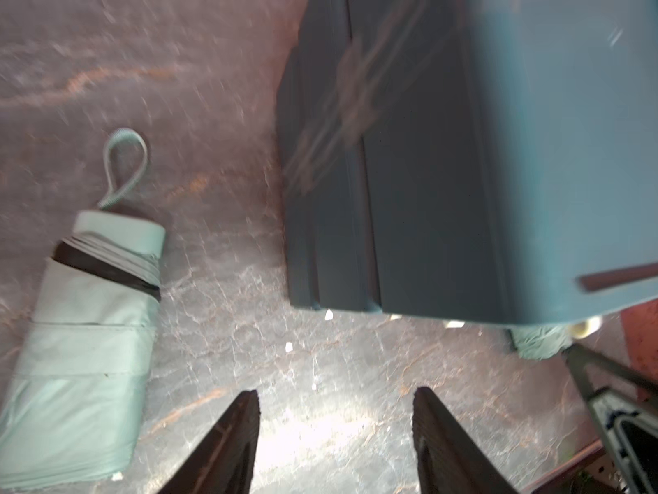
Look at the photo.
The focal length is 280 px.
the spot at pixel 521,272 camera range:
7.1 cm
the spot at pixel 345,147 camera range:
15.6 cm
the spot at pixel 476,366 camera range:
35.1 cm
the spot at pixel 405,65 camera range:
10.8 cm
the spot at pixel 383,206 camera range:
12.5 cm
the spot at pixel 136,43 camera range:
24.9 cm
